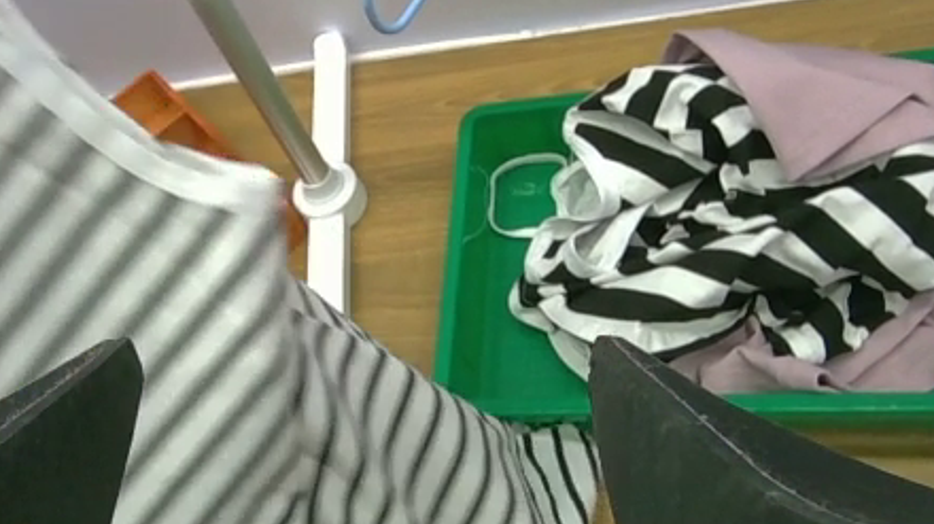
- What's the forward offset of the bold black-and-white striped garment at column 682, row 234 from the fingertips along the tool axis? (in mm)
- About 253 millimetres
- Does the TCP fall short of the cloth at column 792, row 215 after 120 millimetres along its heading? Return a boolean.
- True
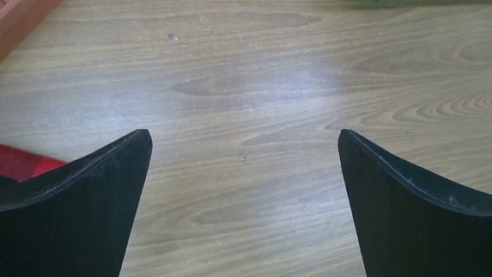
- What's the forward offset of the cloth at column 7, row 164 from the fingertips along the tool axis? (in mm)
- About 58 millimetres
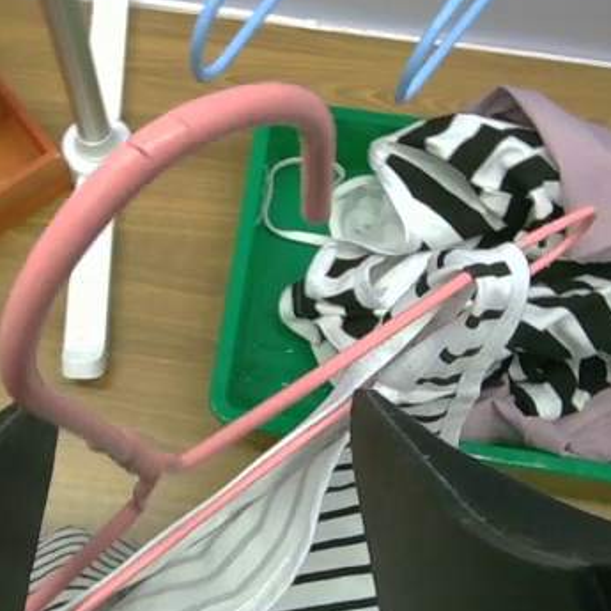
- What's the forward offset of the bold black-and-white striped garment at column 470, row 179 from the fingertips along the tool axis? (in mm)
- About 260 millimetres
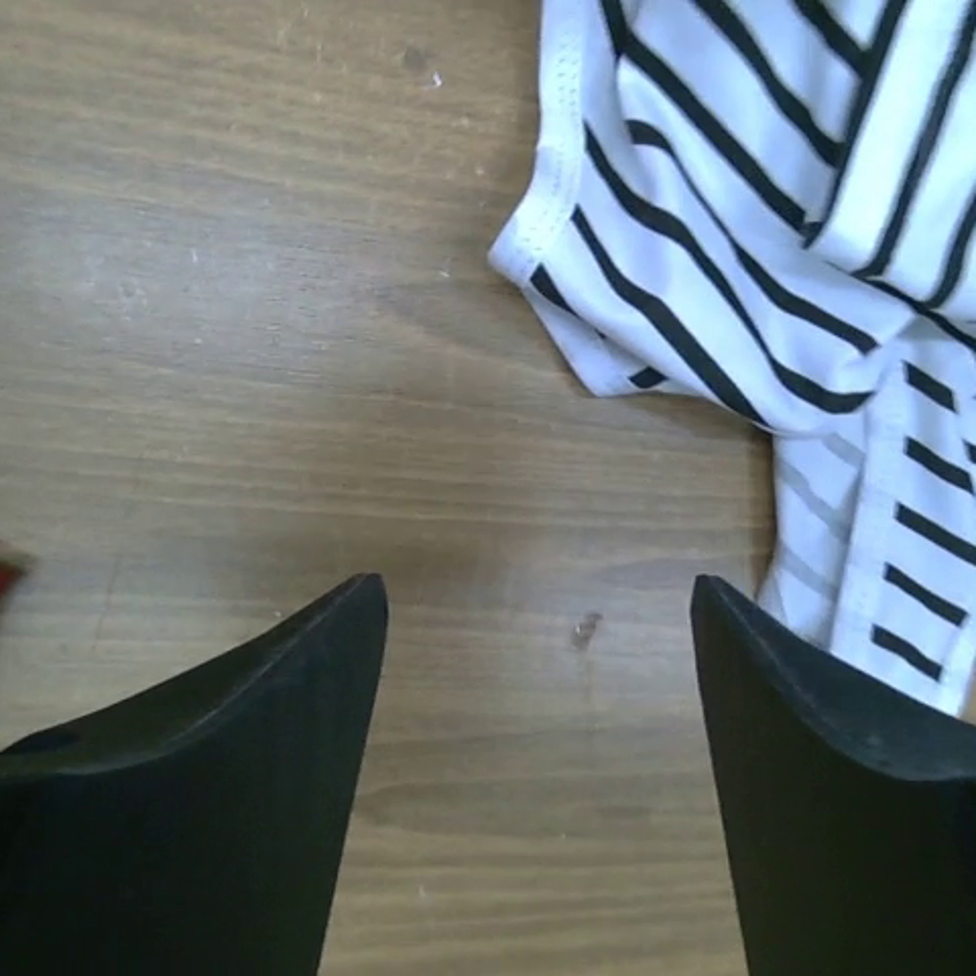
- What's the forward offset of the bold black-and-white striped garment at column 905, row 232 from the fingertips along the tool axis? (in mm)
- About 87 millimetres
